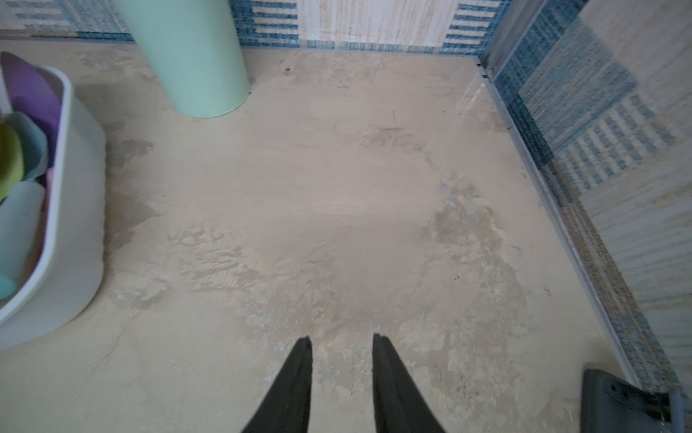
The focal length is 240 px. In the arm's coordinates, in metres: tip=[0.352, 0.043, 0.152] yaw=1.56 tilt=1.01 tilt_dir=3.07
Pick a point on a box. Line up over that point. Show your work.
Box: pixel (75, 225)
Where the gripper would land: (327, 363)
Offset right in the picture ≈ -0.209 m
Offset up in the picture ≈ 0.086 m
Picture right, in the arm's axes = (cos(yaw), sin(yaw)) = (cos(1.56), sin(1.56)) = (0.011, 1.000)
Picture up, in the arm's axes = (-sin(yaw), cos(yaw)) = (-1.000, 0.011)
Move = offset right * picture right + offset up * picture up = -0.209 * (0.011, 1.000) + 0.086 * (-1.000, 0.011) = (-0.088, -0.208) m
Target = tip + move = (0.352, 0.043) + (-0.088, -0.208) = (0.264, -0.165) m
Length of the move = sqrt((-0.088)^2 + (-0.208)^2) = 0.226 m
Already lined up (within 0.02 m)? 0.226 >= 0.02, so no
